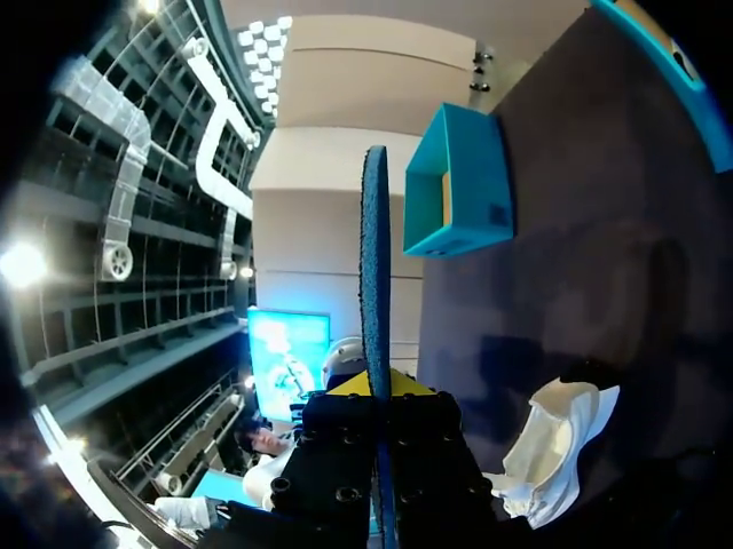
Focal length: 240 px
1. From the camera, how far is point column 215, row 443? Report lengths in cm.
That's 411.0cm.
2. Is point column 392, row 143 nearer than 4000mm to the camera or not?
Yes.
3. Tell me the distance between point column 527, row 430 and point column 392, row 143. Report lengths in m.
roughly 2.136m
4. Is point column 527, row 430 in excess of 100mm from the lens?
Yes.
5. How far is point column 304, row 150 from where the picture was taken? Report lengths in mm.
It's about 1681mm away.
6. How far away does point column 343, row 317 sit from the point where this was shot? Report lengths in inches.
Point column 343, row 317 sits about 81.0in away.
